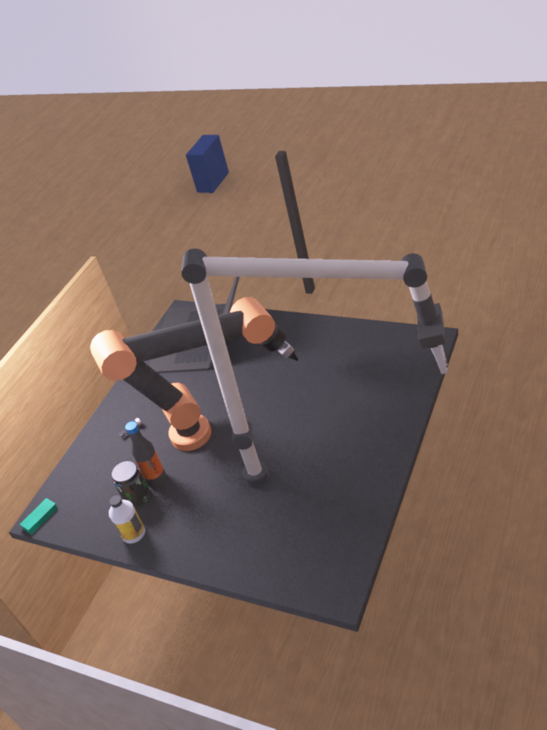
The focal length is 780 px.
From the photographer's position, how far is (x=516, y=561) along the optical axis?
285.6 centimetres

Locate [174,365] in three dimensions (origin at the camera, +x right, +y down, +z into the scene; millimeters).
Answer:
(-323, 1, 2561)

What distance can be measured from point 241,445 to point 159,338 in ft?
1.164

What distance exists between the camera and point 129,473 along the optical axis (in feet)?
6.927

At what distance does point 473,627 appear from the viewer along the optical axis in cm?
270.8

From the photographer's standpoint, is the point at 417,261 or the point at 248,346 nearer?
the point at 417,261

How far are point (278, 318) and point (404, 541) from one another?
1036 mm

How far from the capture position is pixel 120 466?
2.138 metres

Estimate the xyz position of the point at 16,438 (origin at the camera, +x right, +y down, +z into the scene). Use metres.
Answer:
(-0.855, 0.243, 2.600)

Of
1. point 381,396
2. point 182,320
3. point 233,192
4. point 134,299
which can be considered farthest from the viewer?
point 233,192

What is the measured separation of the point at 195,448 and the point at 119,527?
0.347 metres

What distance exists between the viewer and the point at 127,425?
2.080 meters

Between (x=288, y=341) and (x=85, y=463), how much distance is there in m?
0.744

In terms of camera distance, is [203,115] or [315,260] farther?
[203,115]

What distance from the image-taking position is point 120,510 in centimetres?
201.3

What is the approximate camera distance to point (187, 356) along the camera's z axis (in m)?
2.580

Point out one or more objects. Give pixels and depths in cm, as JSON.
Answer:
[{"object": "jar", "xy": [130, 483], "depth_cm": 210.8}, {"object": "bottle", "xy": [126, 520], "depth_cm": 202.2}]

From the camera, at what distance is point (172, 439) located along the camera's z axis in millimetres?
2285
